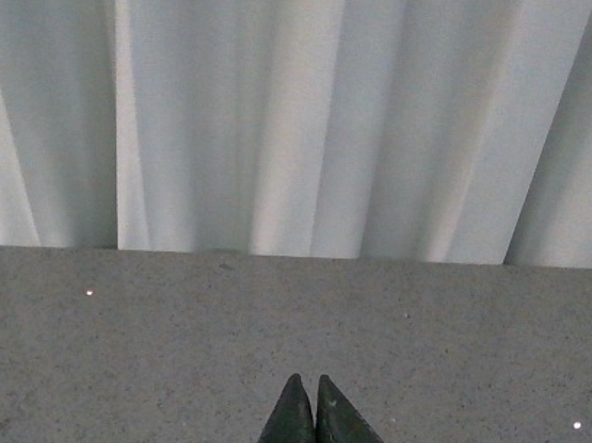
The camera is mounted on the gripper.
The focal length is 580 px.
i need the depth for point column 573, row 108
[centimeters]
60
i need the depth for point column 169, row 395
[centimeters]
44
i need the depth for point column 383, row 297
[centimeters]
59
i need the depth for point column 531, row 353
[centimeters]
53
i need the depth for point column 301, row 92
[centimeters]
55
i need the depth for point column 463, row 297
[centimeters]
60
